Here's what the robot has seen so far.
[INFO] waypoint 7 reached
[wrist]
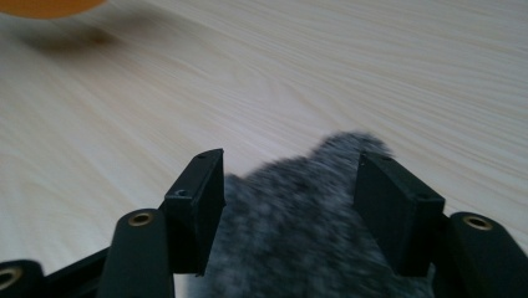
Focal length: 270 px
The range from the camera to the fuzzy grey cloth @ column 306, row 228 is 15.0 cm.
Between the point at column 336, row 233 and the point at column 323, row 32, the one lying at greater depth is the point at column 323, row 32.
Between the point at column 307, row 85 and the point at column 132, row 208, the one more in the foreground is the point at column 132, row 208.
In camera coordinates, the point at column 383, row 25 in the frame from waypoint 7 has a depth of 29.0 cm.
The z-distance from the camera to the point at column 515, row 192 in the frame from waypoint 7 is 16.0 cm.
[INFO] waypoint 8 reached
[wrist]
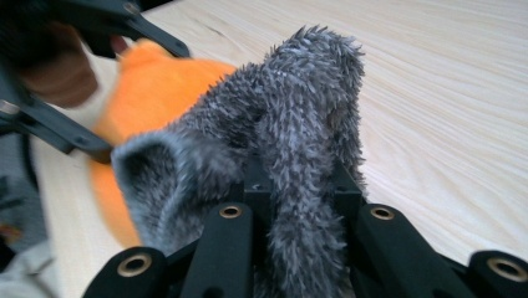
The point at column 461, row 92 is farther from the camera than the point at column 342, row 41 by 15.9 cm.
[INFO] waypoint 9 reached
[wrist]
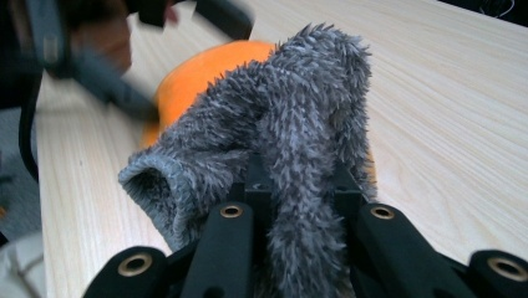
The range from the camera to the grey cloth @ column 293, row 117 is 8.0 cm.
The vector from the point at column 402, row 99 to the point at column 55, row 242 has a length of 31.7 cm.
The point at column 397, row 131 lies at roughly 24.4 cm from the camera.
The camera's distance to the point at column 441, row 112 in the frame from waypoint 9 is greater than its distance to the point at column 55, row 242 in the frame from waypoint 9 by 7.8 cm.
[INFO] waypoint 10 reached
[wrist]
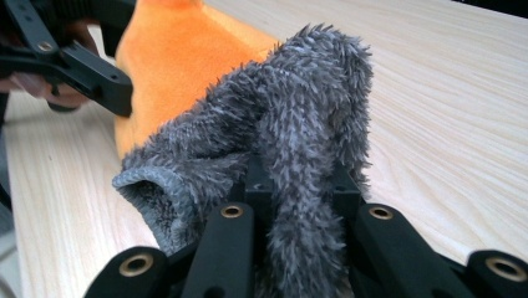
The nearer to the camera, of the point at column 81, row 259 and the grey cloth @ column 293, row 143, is the grey cloth @ column 293, row 143.
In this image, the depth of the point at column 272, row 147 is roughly 8.3 cm.
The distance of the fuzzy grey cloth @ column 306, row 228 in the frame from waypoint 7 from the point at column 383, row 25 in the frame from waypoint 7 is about 25.0 cm.
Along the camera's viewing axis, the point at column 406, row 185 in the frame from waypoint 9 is 20.4 cm out.
